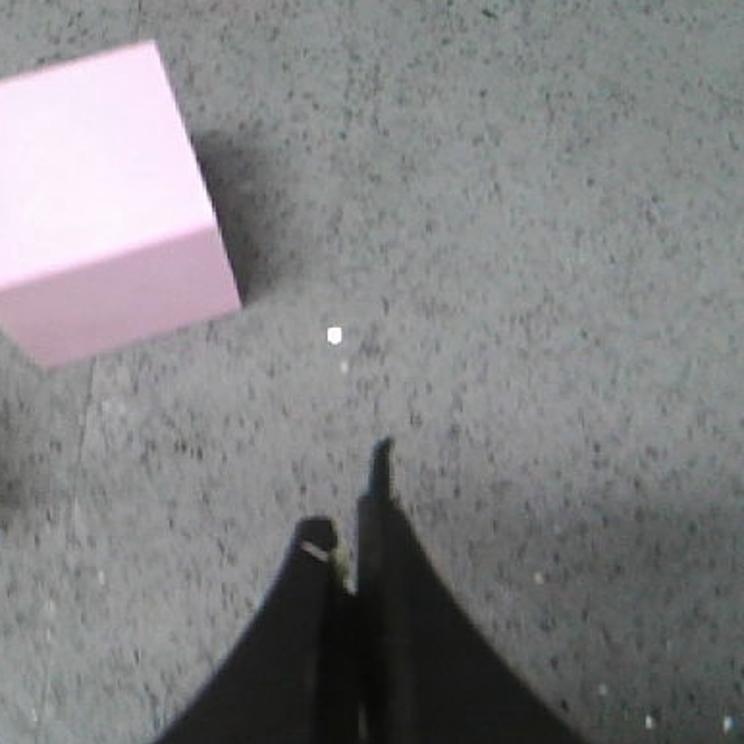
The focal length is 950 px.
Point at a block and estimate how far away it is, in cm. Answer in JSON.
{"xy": [93, 253], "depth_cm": 23.5}
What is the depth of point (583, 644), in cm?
25.7
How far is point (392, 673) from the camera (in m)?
0.079
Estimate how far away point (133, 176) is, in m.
0.243
